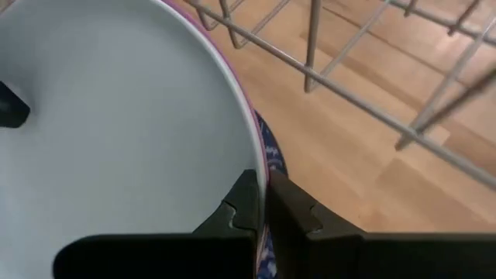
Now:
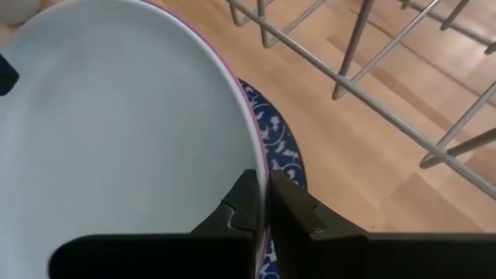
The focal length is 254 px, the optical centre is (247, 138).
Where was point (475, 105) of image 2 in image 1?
[445, 84]
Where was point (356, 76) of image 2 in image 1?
[327, 68]
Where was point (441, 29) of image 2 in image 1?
[405, 15]
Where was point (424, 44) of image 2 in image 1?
[392, 32]
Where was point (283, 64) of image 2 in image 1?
[256, 64]
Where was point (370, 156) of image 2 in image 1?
[351, 146]
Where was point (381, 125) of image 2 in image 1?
[359, 115]
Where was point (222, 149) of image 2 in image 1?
[193, 152]
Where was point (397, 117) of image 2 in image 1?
[374, 105]
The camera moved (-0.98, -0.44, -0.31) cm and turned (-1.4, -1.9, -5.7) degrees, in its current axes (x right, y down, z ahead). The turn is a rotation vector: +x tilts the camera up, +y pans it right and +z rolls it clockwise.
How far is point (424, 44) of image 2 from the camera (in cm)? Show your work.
Same point in image 1: (392, 32)
Lens distortion: small
Corrected for the turn = (392, 32) rotated by (1.4, 1.9, 5.7) degrees = (415, 38)
Parallax in x = 415 - 424 = -9 px, too small to triangulate
Estimated depth: about 22.8 cm
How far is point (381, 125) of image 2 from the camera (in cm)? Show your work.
Same point in image 1: (359, 115)
Lens distortion: small
Corrected for the turn = (359, 115) rotated by (1.4, 1.9, 5.7) degrees = (372, 120)
Parallax in x = 372 - 381 = -9 px, too small to triangulate
Estimated depth: about 20.7 cm
